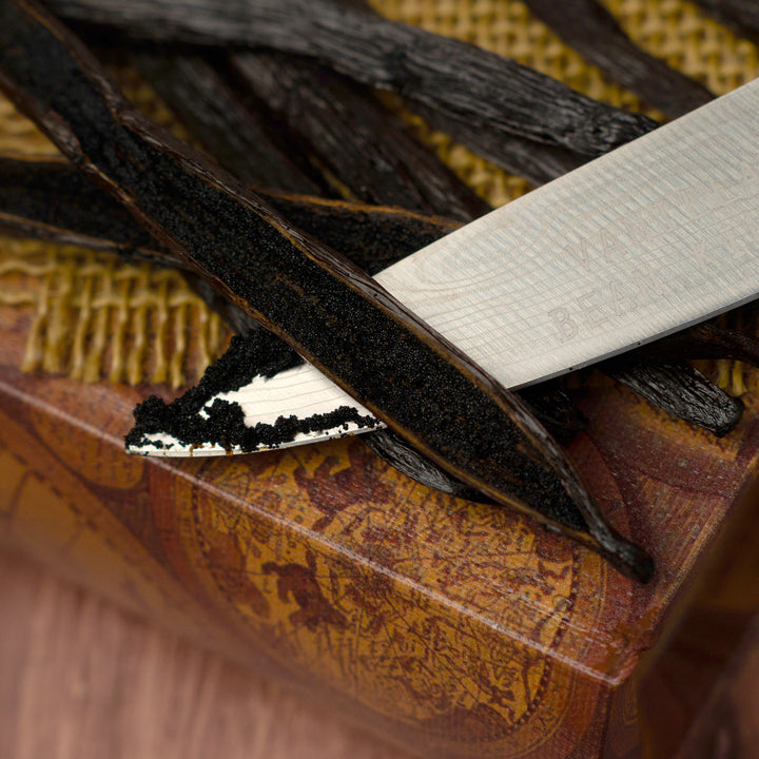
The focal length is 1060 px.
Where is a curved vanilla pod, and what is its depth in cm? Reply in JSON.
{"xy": [678, 391], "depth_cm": 14.1}
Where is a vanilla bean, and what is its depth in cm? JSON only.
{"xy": [356, 137], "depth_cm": 16.6}
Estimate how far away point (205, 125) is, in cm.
17.1
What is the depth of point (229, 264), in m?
0.147
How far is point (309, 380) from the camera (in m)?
0.143
